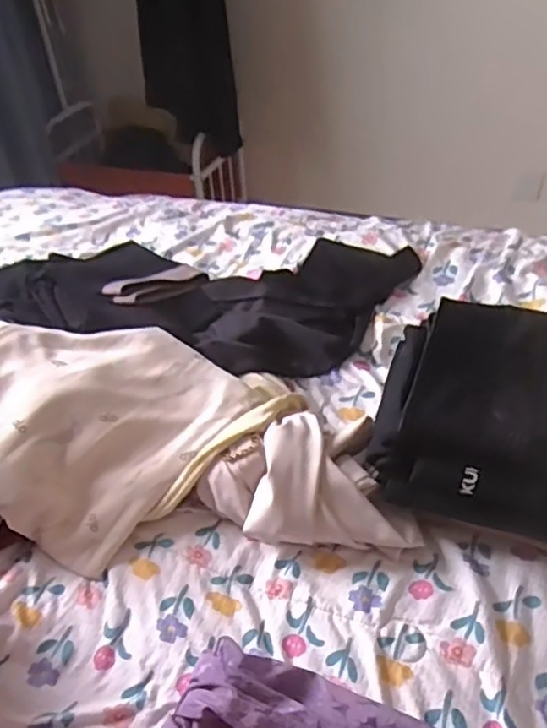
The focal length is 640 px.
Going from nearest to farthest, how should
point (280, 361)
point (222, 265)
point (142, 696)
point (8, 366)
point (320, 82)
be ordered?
1. point (142, 696)
2. point (8, 366)
3. point (280, 361)
4. point (222, 265)
5. point (320, 82)

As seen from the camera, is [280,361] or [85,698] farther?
[280,361]

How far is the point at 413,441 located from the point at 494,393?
85 millimetres

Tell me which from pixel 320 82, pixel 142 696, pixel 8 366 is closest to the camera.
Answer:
pixel 142 696

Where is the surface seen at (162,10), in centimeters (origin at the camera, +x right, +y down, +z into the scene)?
(-30.4, -91.1, 193.8)

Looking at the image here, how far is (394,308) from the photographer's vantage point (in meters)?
1.026

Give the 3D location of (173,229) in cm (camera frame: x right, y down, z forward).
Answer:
(-19.1, -23.9, 127.9)

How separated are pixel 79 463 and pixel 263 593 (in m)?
0.253

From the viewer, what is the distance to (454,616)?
594 mm

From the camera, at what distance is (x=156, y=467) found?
71.2 cm

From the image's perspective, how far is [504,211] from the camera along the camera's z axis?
2.188m

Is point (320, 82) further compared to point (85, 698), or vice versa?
point (320, 82)

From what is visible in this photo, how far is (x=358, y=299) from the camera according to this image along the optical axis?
102.7 cm

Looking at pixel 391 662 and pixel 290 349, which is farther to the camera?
pixel 290 349

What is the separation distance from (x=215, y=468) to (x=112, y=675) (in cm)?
24.4

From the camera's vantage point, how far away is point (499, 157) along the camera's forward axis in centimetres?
214.9

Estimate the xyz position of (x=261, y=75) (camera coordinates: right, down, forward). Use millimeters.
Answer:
(-45, -848, 2197)

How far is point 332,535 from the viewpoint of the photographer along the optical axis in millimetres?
645

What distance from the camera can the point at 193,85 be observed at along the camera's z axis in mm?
2051

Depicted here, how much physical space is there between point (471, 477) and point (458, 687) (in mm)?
196

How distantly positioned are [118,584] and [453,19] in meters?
1.969

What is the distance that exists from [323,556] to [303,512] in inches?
2.65

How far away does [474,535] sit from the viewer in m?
0.693
